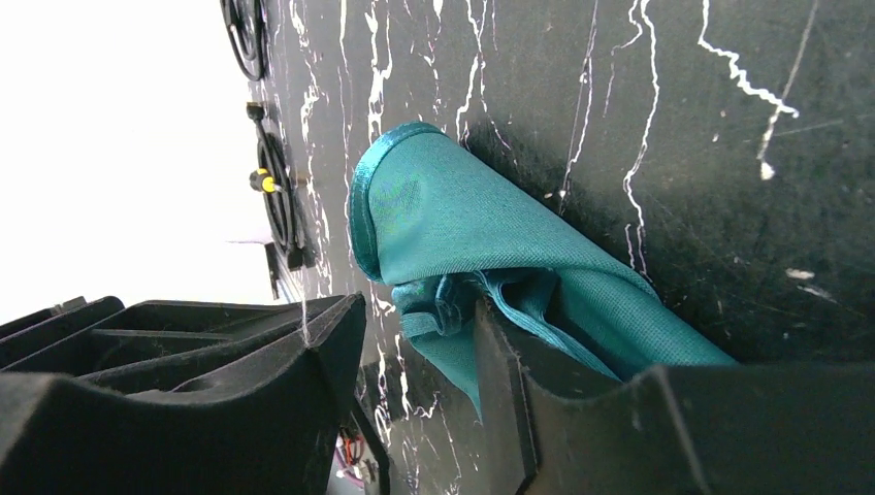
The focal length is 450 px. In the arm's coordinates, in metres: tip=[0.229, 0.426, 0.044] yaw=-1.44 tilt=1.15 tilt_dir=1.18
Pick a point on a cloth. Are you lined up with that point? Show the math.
Cloth: pixel (454, 236)
Spot straight below the gripper: (414, 304)
Gap right in the picture ≈ 0.022 m
Gap up in the picture ≈ 0.031 m
Picture right, in the arm's axes = (cos(yaw), sin(yaw)) = (cos(-1.44), sin(-1.44)) = (0.130, -0.991)
Picture up, in the arm's axes = (-sin(yaw), cos(yaw)) = (0.991, 0.130)
Move = gap right × picture right + gap up × picture up = 0.022 × (0.130, -0.991) + 0.031 × (0.991, 0.130) = (0.034, -0.018) m
New position = tip + move = (0.229, 0.426) + (0.034, -0.018) = (0.263, 0.408) m
Length of the move = √(0.034² + (-0.018)²) = 0.038 m
Lined up (within 0.02 m)? 0.038 ≥ 0.02, so no
